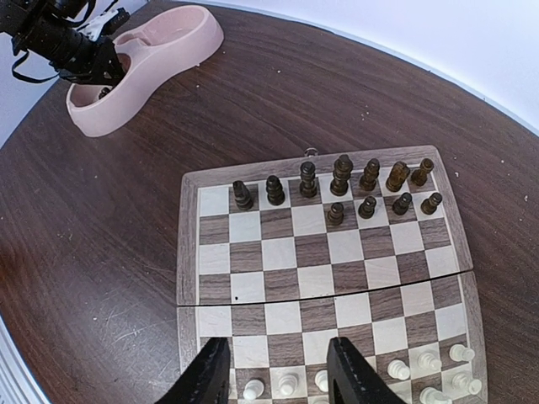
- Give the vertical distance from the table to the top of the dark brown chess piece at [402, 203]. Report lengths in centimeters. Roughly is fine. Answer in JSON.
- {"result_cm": 5}
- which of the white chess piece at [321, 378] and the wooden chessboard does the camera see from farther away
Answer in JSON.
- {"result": "wooden chessboard"}
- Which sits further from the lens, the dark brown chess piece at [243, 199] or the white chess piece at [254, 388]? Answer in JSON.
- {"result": "dark brown chess piece"}
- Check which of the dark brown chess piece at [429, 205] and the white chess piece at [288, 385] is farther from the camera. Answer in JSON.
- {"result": "dark brown chess piece"}
